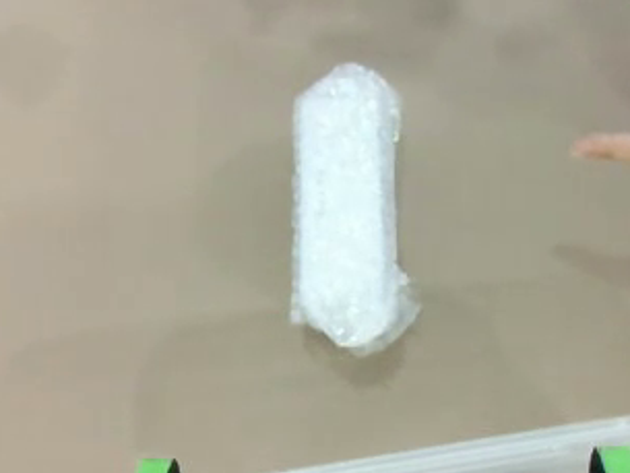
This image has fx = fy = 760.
<question>How wide does the hand have to open to take the bubble wrap @ [348, 284] (inches)?</question>
<answer>Approx. 2.3 inches.</answer>
